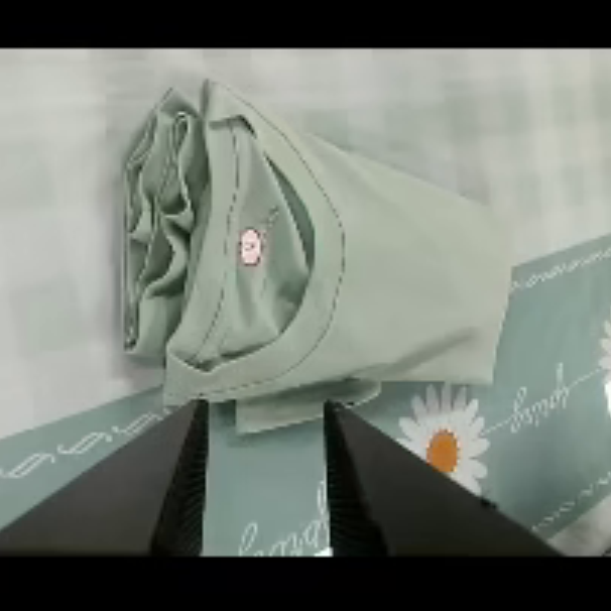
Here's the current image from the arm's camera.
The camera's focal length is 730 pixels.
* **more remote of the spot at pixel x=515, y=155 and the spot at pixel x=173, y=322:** The spot at pixel x=515, y=155
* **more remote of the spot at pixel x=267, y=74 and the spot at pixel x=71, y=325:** The spot at pixel x=267, y=74
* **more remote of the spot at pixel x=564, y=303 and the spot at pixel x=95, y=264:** The spot at pixel x=564, y=303
